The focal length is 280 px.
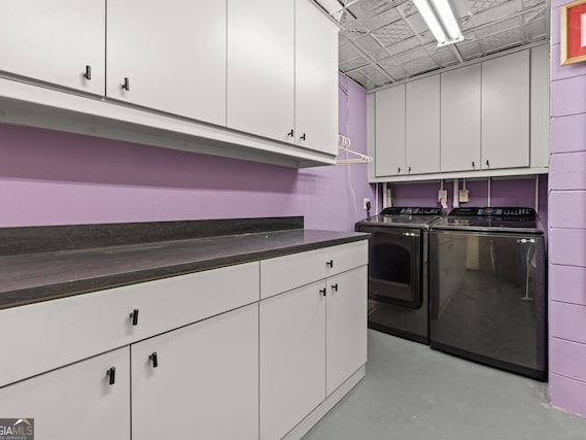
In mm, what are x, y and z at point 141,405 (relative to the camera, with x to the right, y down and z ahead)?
(-443, 544, 829)

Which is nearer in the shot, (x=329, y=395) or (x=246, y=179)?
(x=329, y=395)

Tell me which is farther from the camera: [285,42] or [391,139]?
[391,139]

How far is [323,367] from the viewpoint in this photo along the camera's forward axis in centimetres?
149

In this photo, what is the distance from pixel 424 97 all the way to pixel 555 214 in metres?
1.65

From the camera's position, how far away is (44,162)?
112cm

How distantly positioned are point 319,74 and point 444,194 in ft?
5.99

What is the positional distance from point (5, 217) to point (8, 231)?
0.05 meters

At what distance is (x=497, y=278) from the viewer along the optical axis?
195 cm

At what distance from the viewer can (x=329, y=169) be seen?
251 cm

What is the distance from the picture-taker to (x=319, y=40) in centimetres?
183

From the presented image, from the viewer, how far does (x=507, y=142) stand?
2302 mm

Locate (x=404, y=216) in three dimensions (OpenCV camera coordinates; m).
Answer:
(1.17, -0.03, 2.91)

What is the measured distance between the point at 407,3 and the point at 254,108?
130 centimetres

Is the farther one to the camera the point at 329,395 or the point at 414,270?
the point at 414,270

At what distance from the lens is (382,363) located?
2.06 meters

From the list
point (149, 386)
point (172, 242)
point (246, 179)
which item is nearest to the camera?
point (149, 386)

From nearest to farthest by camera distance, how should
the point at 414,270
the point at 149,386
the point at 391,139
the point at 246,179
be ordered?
the point at 149,386, the point at 246,179, the point at 414,270, the point at 391,139

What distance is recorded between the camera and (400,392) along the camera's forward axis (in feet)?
5.65

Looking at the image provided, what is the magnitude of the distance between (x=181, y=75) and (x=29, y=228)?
834 mm

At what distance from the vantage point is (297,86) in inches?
66.7

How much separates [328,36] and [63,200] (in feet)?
5.93

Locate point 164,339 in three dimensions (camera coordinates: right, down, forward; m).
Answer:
(-0.40, 0.37, 0.87)
